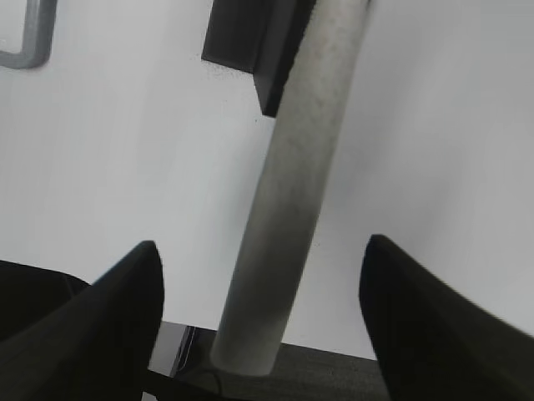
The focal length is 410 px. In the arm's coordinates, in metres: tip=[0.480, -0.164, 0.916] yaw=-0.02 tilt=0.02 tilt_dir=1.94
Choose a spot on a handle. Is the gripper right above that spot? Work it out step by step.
Handle: at (309, 149)
Going straight down, the gripper lands at: (264, 271)
Error right in the image ~ 0.011 m
Error up in the image ~ 0.038 m
Image right, in the arm's axes = (cos(yaw), sin(yaw)) = (cos(-0.02), sin(-0.02)) = (1.000, -0.020)
Image up, in the arm's axes = (-sin(yaw), cos(yaw)) = (0.020, 1.000)
Move = error right * image right + error up * image up = 0.011 * (1.000, -0.020) + 0.038 * (0.020, 1.000) = (0.012, 0.038) m
Target = tip + move = (0.480, -0.164) + (0.012, 0.038) = (0.492, -0.126) m
Length of the move = sqrt(0.012**2 + 0.038**2) = 0.040 m
Lined up (within 0.02 m)? 0.040 >= 0.02, so no
